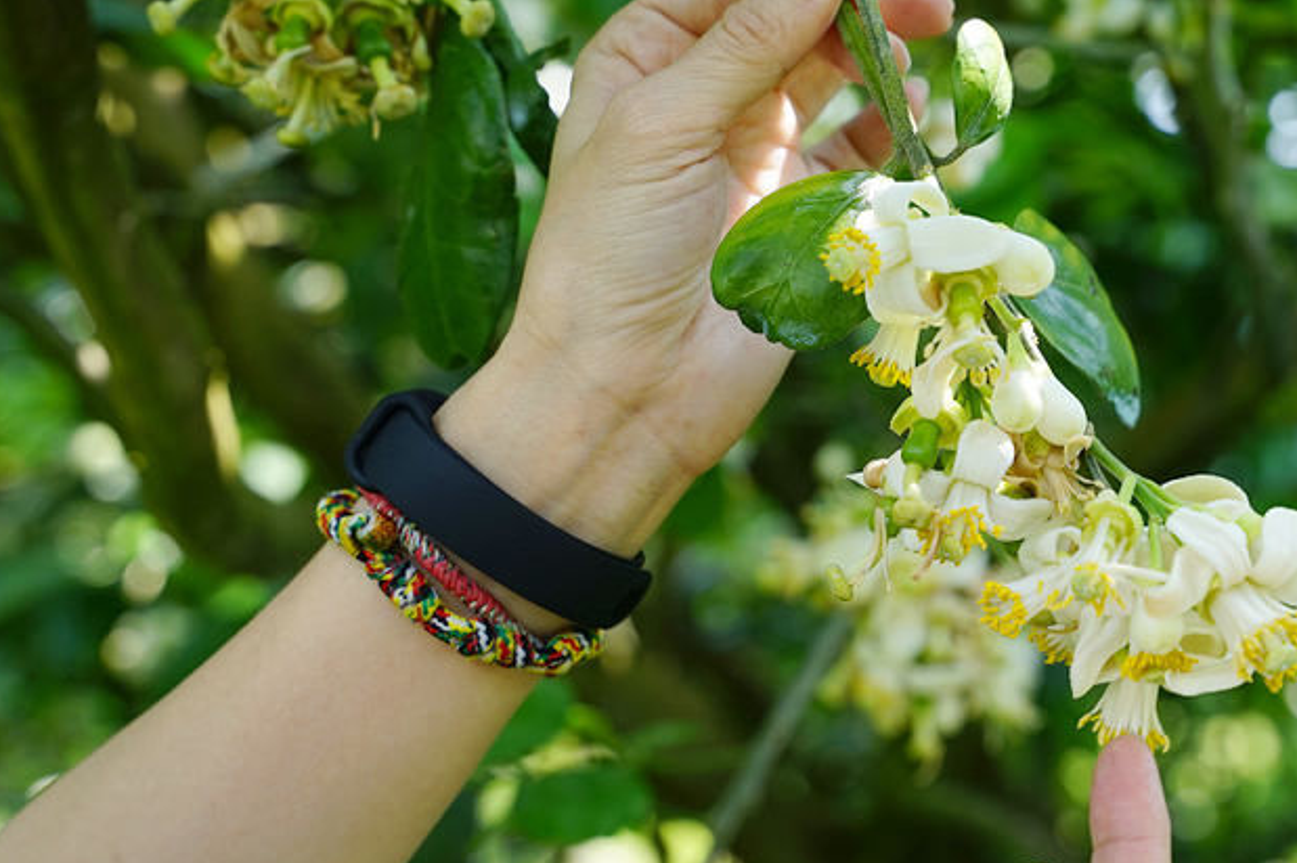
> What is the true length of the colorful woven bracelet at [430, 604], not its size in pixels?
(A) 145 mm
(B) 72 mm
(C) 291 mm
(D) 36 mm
B
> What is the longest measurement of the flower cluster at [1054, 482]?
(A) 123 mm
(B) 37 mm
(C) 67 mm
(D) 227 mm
A
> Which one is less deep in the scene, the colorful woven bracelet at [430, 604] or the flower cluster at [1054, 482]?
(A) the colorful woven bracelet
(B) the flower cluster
B
